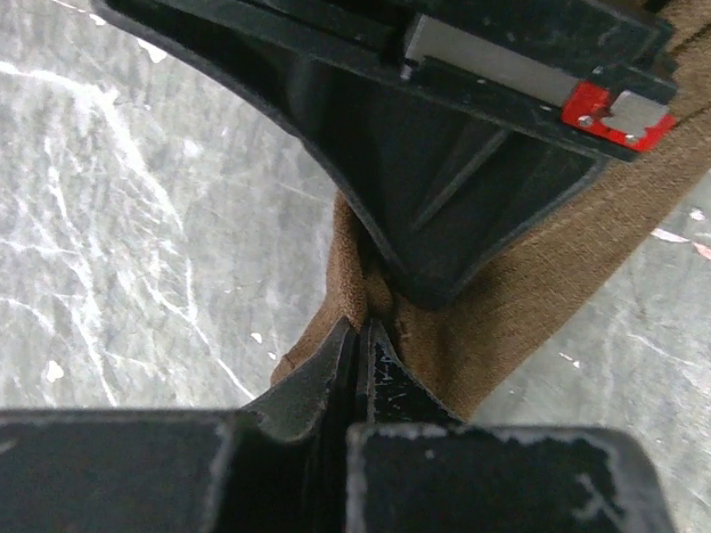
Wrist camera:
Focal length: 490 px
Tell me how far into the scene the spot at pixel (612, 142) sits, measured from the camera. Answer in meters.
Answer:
0.086
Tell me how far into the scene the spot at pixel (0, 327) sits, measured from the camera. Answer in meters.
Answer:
0.289
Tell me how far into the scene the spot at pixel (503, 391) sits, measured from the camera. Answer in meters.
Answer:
0.171
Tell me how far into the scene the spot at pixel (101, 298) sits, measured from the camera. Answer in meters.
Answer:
0.252
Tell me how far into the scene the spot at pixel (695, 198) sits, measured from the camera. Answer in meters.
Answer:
0.141
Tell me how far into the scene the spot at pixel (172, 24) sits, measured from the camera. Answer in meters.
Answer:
0.085
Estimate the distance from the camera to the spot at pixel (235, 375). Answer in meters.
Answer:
0.221
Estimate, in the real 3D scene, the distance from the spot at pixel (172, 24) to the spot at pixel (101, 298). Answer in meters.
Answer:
0.201
